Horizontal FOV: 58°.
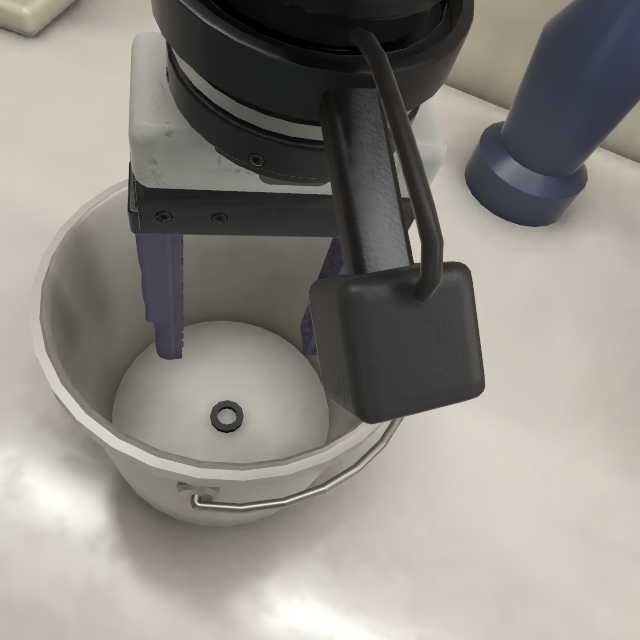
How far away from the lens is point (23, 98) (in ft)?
1.716

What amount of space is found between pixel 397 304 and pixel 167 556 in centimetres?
30.0

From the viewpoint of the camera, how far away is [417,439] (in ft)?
1.338

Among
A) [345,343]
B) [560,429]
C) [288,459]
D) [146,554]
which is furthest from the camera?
[560,429]

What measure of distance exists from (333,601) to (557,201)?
39.5 centimetres

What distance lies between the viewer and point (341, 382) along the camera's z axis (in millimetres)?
97

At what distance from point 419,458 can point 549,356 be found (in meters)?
0.154

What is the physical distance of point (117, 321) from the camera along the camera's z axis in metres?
0.352

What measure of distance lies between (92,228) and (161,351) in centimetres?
8.3

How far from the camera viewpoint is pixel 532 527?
388mm

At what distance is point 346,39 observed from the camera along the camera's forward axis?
110 mm

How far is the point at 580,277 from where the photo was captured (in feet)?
1.737

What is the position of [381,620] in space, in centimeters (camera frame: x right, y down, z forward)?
(3.6, 17.7, 33.8)

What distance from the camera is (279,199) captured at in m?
0.159

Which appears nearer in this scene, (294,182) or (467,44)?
(294,182)

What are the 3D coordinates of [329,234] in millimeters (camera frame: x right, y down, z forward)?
(3, -26, 176)

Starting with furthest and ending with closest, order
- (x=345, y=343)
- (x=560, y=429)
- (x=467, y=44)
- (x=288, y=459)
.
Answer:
(x=467, y=44) → (x=560, y=429) → (x=288, y=459) → (x=345, y=343)

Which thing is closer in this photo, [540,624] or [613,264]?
[540,624]

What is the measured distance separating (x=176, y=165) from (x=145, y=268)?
0.065 metres

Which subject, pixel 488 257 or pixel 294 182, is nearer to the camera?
pixel 294 182

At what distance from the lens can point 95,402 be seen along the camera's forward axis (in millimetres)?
327

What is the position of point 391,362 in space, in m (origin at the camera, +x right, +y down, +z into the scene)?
(0.011, 0.007, 0.091)

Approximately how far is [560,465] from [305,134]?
0.373 meters
